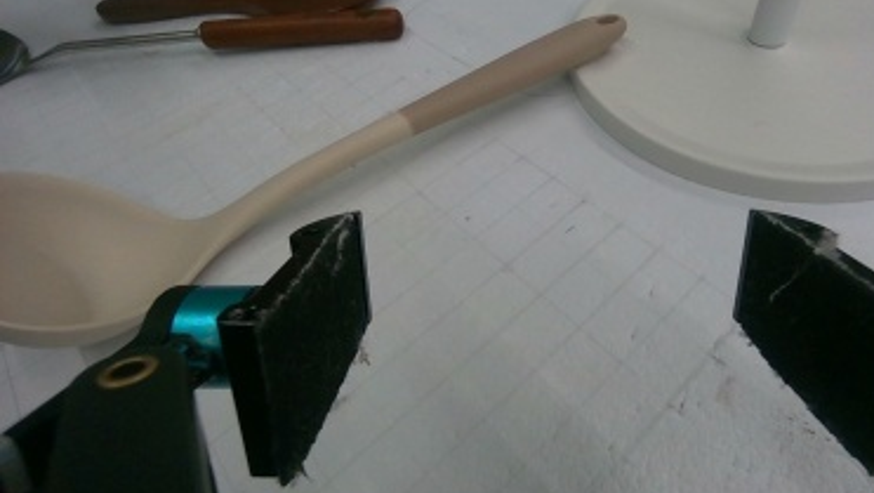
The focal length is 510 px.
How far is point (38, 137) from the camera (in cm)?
28.9
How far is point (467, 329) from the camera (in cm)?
19.0
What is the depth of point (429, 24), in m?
0.330
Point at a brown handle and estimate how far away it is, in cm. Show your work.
Position in the image: (347, 27)
Opposite edges: (201, 37), (401, 22)
Apparent size = sqrt((401 - 201)**2 + (37 - 22)**2) = 201 px
Actual size ~ 12.4 cm
Depth = focal length * actual size / apparent size = 510 * 12.4 / 201 = 31.5 cm
